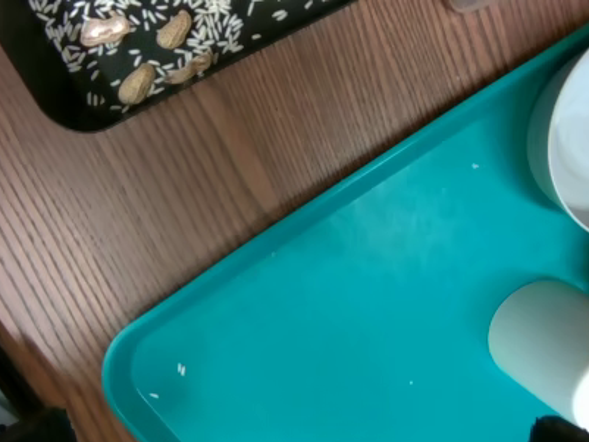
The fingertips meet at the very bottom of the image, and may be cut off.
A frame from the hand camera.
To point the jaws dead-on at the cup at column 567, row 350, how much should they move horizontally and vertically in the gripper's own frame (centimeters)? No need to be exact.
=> Right: 14 cm / down: 8 cm
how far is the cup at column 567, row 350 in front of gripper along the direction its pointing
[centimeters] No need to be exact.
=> 14 cm
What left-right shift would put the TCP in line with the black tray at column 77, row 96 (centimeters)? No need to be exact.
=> Left: 13 cm
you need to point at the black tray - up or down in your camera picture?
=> Up
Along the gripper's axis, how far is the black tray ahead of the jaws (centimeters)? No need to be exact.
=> 21 cm
